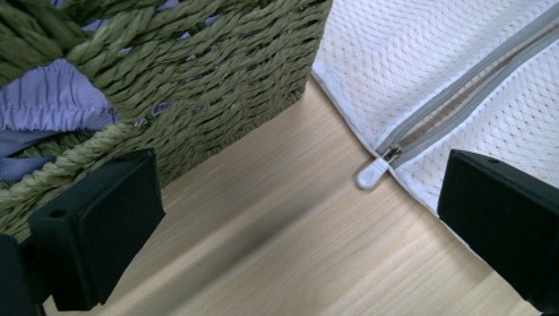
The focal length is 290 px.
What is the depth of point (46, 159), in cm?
14.8
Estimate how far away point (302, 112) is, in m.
0.175
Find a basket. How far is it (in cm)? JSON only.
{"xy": [230, 87], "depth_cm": 11.5}
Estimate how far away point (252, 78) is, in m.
0.122
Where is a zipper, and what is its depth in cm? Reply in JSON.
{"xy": [397, 154], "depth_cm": 16.7}
